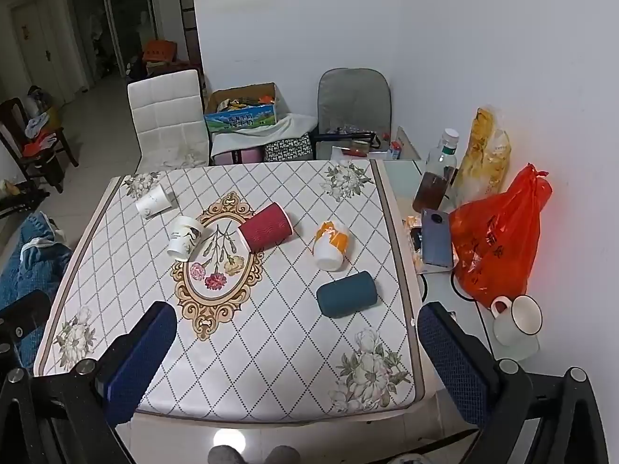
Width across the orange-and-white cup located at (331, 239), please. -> 7.0 centimetres, roughly.
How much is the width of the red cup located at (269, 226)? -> The red cup located at (269, 226): about 11.2 centimetres.
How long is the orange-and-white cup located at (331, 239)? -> close to 10.8 centimetres
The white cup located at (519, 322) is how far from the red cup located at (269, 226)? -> Approximately 60.0 centimetres.
